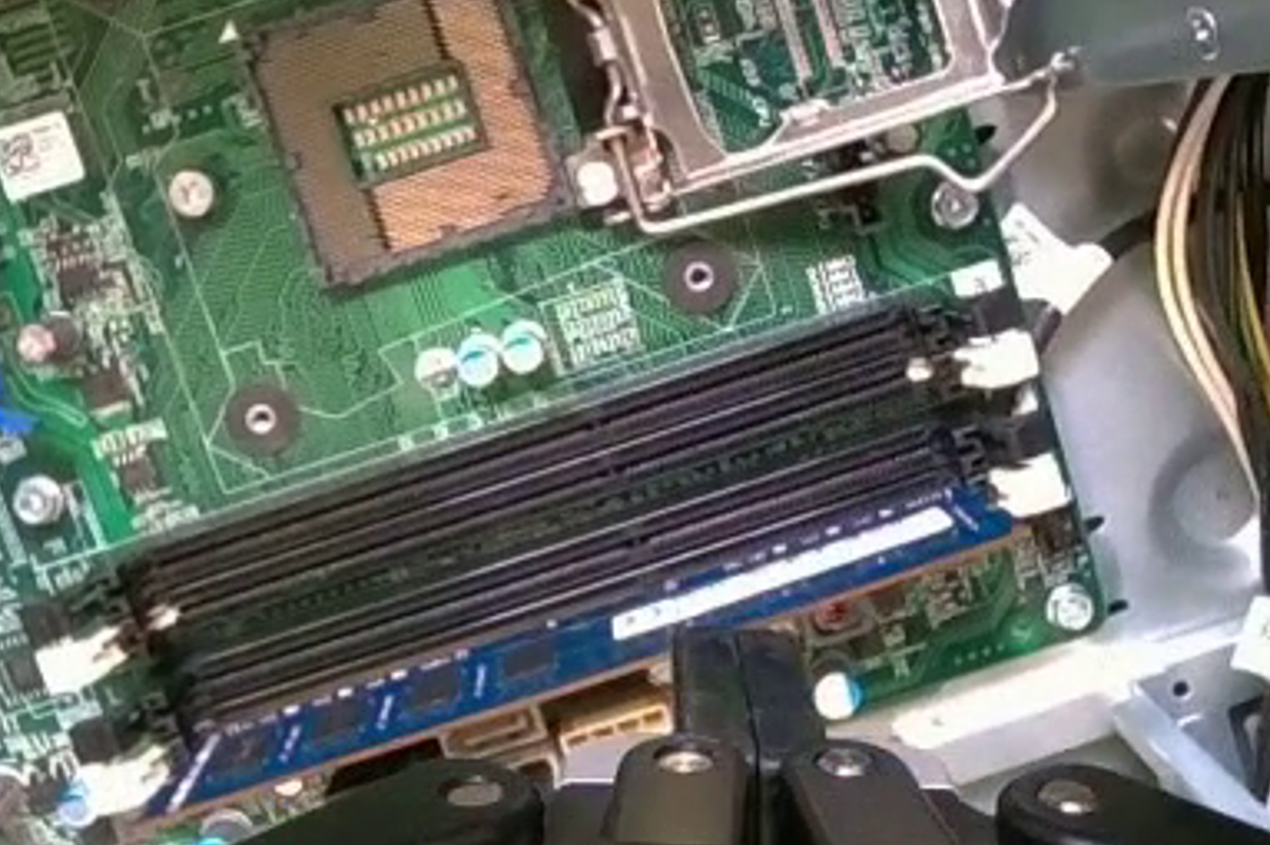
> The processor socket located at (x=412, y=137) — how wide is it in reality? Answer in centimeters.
My estimate is 4.0 centimeters.
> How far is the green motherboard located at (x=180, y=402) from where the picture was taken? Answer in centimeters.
It's 21.2 centimeters away.
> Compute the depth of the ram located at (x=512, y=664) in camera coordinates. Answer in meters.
Depth: 0.199 meters.
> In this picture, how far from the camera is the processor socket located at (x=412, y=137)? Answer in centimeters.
20.8 centimeters or so.
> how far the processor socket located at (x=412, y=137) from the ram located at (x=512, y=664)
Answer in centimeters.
They're about 8.3 centimeters apart.
